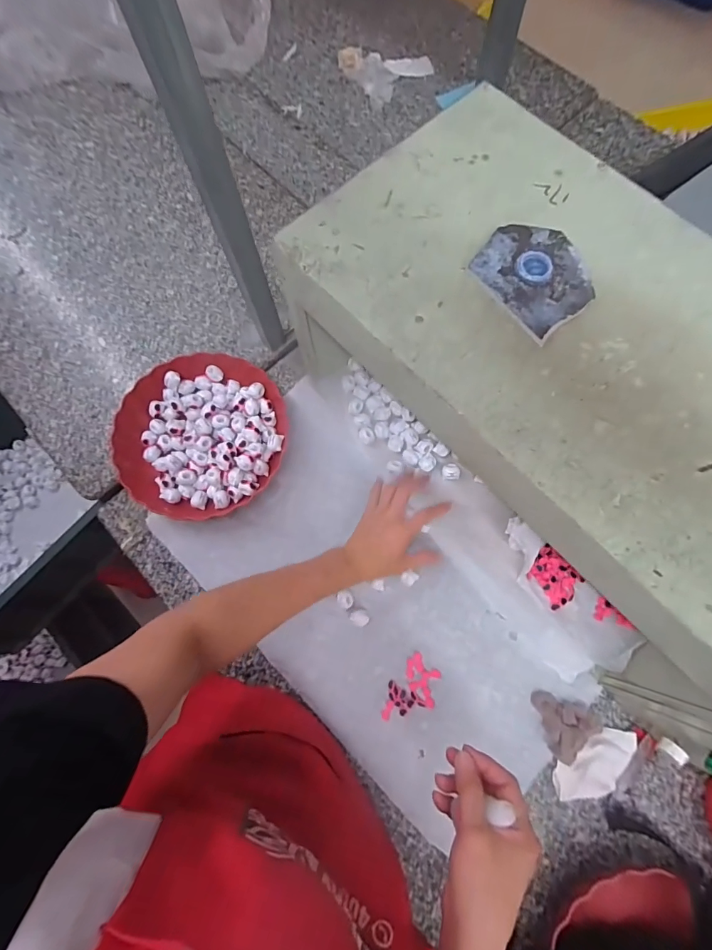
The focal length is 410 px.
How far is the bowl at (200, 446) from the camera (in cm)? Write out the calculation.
Opposite edges: (111, 434), (287, 434)
Real span ~ 25.9 cm
Span in pixels = 287 - 111 = 176 px
Depth = focal length * real span / span in pixels = 410 * 25.9 / 176 = 60.3 cm
